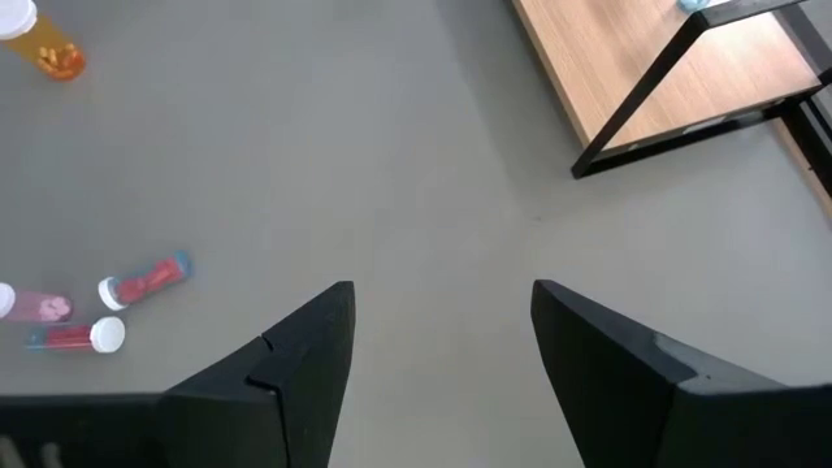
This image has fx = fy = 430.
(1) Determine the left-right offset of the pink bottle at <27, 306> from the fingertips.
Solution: left 29.5 cm
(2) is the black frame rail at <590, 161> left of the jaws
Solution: no
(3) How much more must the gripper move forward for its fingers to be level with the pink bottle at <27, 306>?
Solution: 17.4 cm
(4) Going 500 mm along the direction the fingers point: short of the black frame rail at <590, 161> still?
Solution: no
